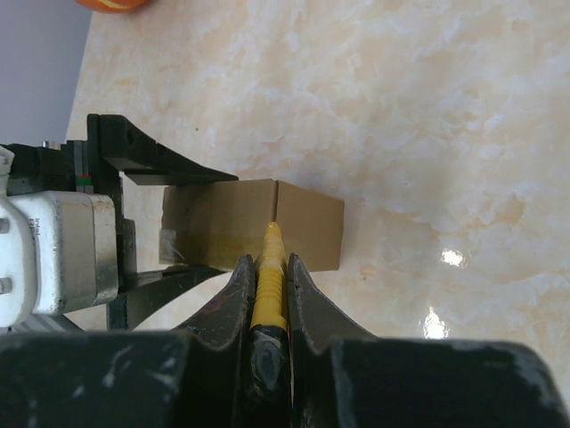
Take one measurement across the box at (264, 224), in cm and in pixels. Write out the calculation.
True span ≈ 14.8 cm
Edge pixels: (162, 223), (343, 225)
Apparent span = sqrt((343 - 162)^2 + (225 - 223)^2) = 181 px
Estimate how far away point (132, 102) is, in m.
0.51
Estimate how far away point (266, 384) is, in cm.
7.9
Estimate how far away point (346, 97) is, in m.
0.32
